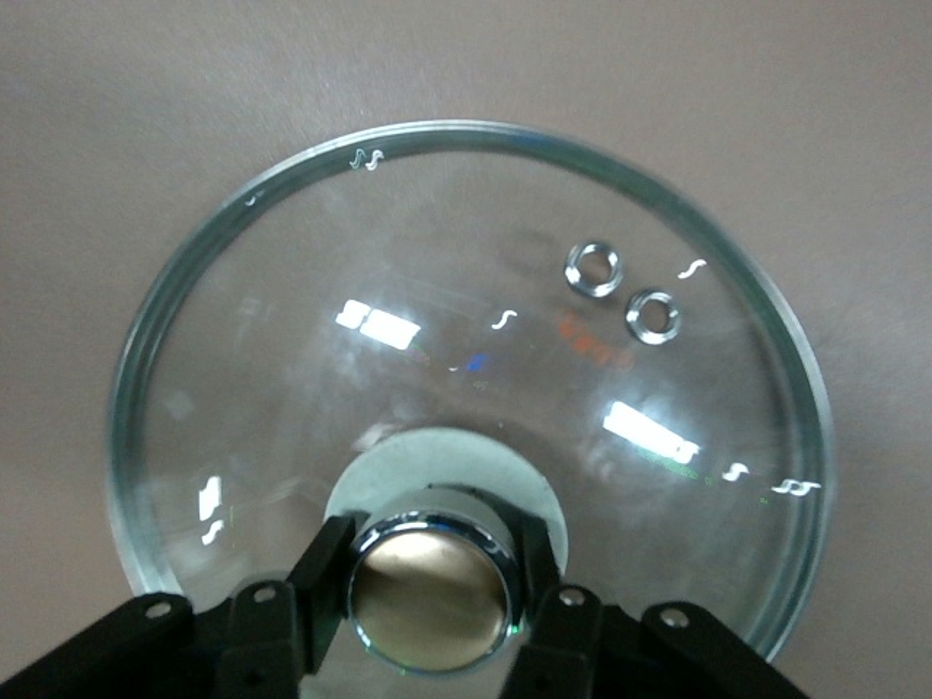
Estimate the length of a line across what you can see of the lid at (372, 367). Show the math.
Real size ~ 23.1 cm
Edge pixels: (125, 348), (826, 404)
Size in pixels = sqrt((826 - 125)**2 + (404 - 348)**2) = 703 px
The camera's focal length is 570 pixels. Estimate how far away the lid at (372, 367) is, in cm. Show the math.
Distance from the camera = focal length * real size / size in pixels = 570 * 23.1 / 703 = 18.7 cm
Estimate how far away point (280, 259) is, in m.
0.180
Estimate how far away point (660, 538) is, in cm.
19.0
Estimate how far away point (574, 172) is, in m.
0.171
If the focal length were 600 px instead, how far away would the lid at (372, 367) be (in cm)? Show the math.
Distance from the camera = focal length * real size / size in pixels = 600 * 23.1 / 703 = 19.7 cm
